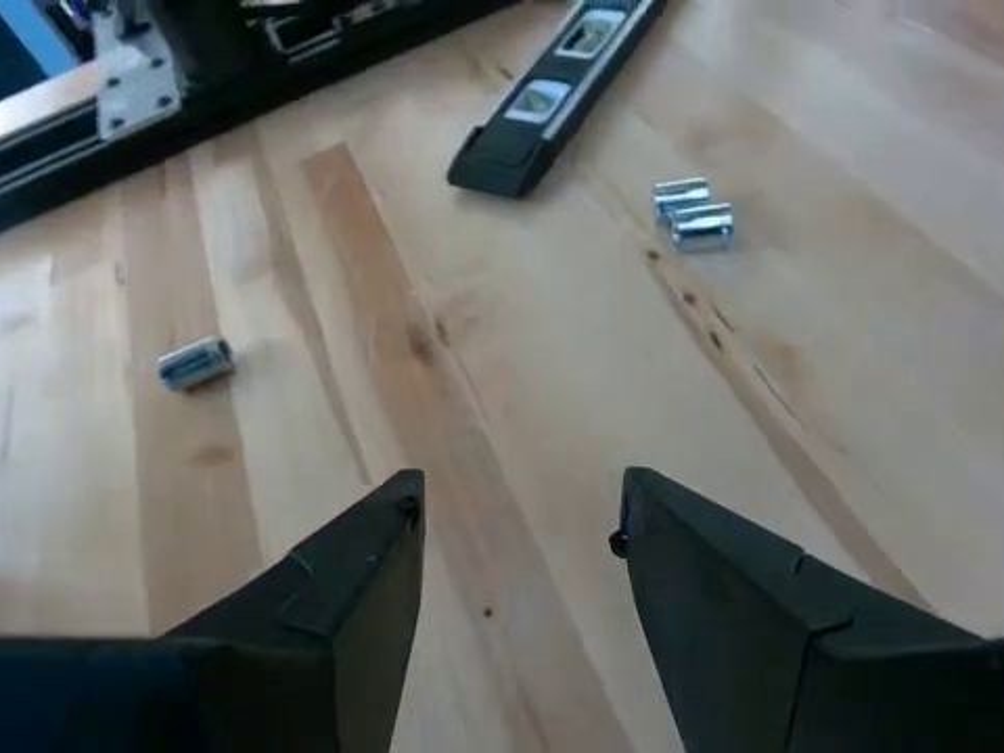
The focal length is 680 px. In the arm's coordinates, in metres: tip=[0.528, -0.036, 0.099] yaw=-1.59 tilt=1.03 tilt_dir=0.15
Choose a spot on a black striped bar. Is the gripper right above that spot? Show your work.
Black striped bar: pixel (555, 95)
Where the gripper would land: (609, 669)
Offset right in the image: about 0.008 m, ignoring height (the point only appears left of the landing spot because of the viewpoint)
Offset up in the image: about 0.254 m
Image right, in the arm's axes = (cos(yaw), sin(yaw)) = (cos(-1.59), sin(-1.59)) = (-0.019, -1.000)
Image up, in the arm's axes = (-sin(yaw), cos(yaw)) = (1.000, -0.019)
Move = offset right * image right + offset up * image up = 0.008 * (-0.019, -1.000) + 0.254 * (1.000, -0.019) = (0.254, -0.013) m
Goal = tip + move = (0.528, -0.036) + (0.254, -0.013) = (0.782, -0.049) m
Length of the move = sqrt(0.254^2 + (-0.013)^2) = 0.254 m
Lined up (within 0.02 m)? 0.254 >= 0.02, so no
